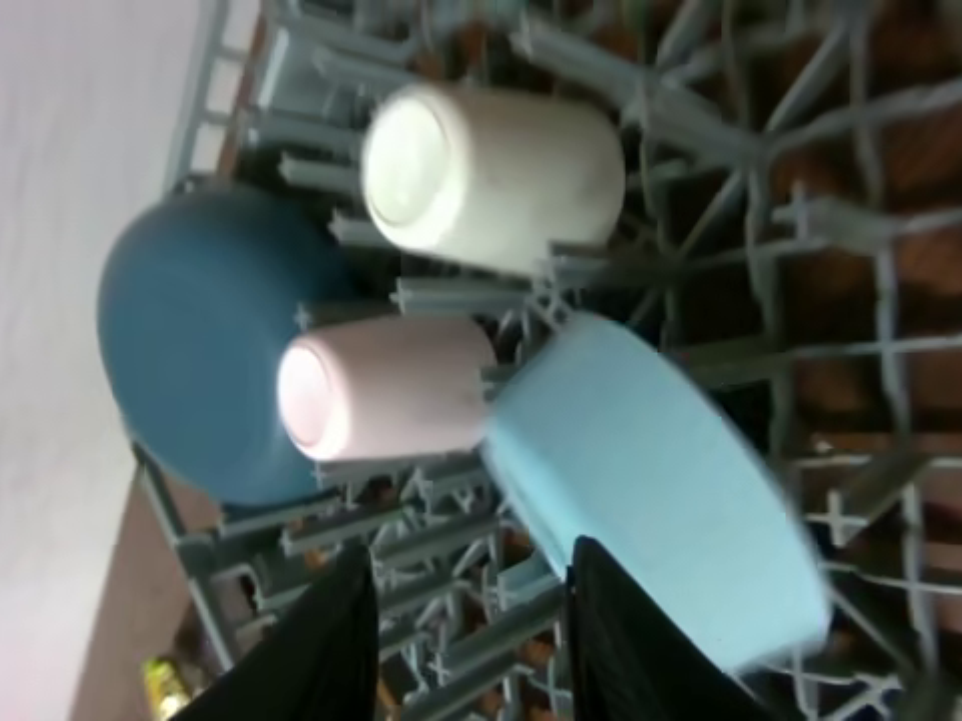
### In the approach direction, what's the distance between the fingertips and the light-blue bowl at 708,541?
5.0 centimeters.

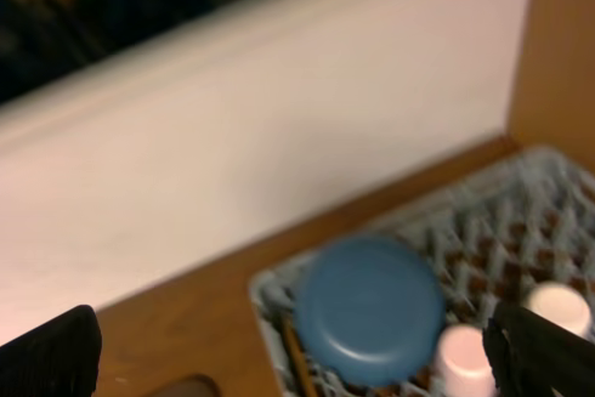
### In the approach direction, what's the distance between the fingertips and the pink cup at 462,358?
24.4 centimeters.

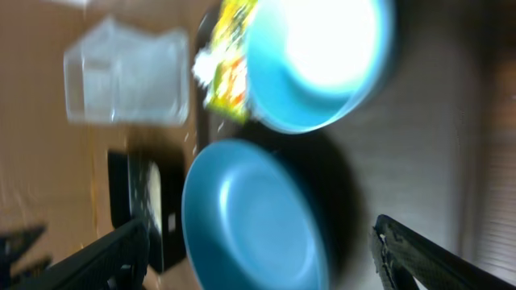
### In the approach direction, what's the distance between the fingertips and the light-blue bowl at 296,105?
15.7 centimeters.

